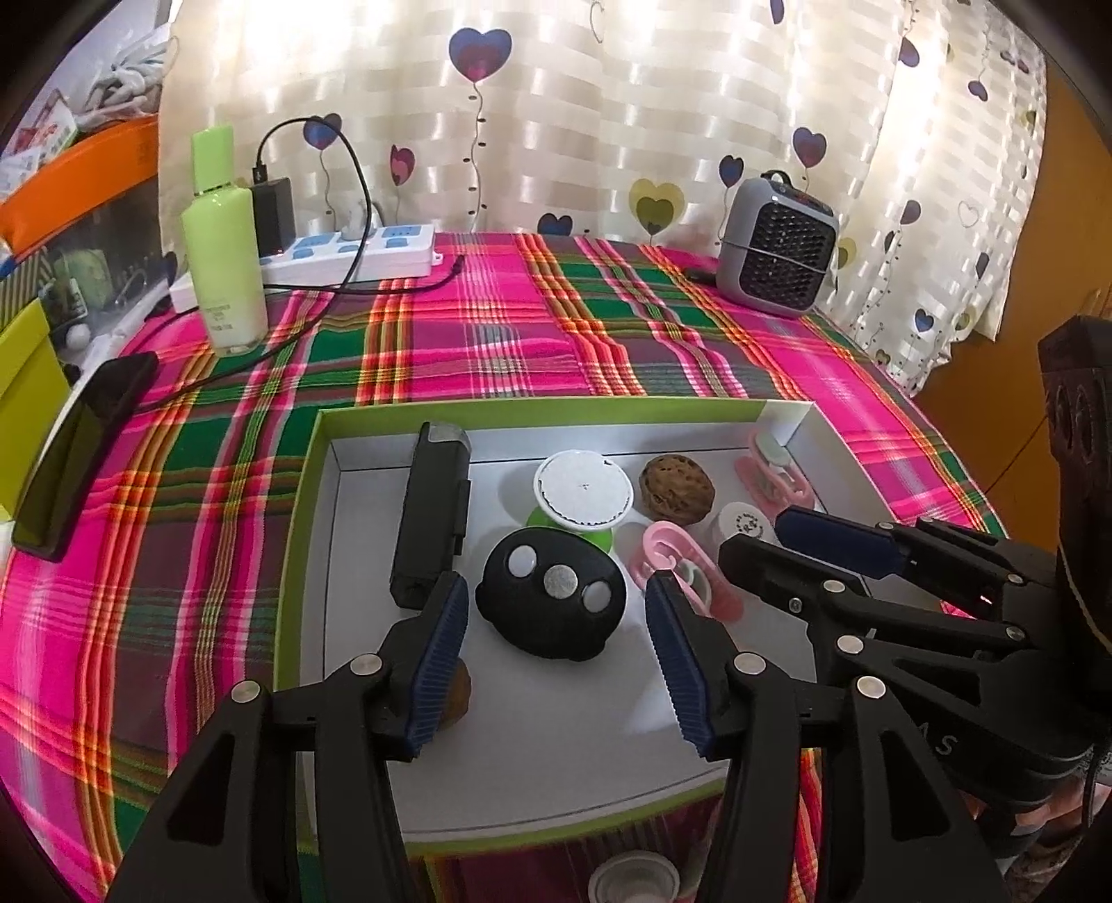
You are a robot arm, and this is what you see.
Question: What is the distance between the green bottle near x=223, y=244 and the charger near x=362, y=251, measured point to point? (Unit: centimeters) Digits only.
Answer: 12.9

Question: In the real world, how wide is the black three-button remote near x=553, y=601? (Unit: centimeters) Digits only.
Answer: 4.7

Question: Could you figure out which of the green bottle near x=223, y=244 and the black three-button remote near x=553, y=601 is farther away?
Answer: green bottle

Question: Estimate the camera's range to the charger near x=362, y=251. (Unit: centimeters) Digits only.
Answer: 28.1

